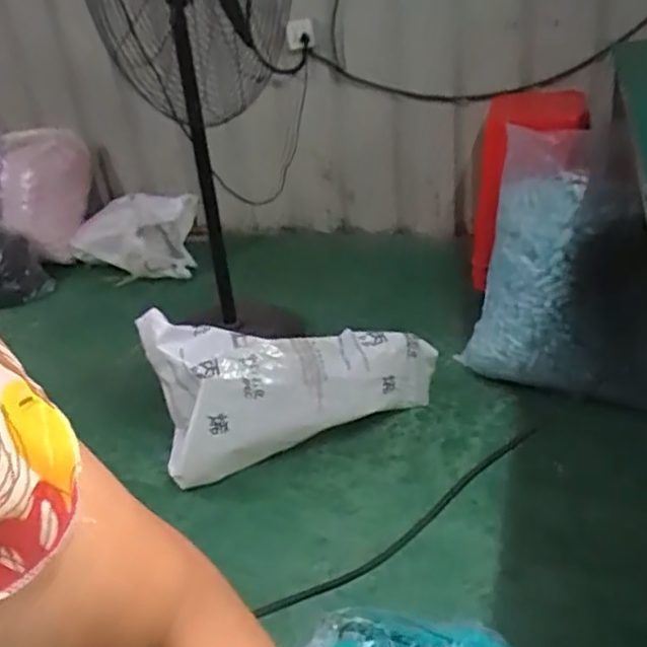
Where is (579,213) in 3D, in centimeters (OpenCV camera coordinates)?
(55.2, -23.7, 145.2)

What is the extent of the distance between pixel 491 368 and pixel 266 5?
153.6cm

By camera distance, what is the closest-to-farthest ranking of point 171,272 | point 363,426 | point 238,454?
point 238,454 → point 363,426 → point 171,272

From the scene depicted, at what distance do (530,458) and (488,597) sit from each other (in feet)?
1.339

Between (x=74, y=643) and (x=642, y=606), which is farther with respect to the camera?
(x=642, y=606)

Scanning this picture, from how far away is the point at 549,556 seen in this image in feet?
4.113

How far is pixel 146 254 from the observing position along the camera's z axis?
8.958ft

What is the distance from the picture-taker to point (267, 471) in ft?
5.187

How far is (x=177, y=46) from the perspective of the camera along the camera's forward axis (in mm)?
1800

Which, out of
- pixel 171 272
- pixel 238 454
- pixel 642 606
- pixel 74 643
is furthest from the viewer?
pixel 171 272

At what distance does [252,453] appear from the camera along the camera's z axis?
60.08 inches

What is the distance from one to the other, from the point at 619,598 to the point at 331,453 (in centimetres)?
70.1

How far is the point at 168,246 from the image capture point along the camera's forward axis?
2859 millimetres

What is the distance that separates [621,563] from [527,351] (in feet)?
1.808

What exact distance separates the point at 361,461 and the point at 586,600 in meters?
0.595

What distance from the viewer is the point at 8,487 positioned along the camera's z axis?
0.710 feet

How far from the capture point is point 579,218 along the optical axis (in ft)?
4.788

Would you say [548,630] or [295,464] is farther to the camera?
[295,464]

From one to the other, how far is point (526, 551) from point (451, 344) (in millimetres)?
883

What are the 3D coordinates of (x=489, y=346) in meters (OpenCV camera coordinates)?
(0.428, 0.059, 1.736)

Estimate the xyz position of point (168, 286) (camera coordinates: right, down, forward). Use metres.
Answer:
(-0.638, -0.153, 2.777)

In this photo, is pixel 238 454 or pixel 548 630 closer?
pixel 548 630

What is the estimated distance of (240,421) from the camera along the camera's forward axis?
1.473m
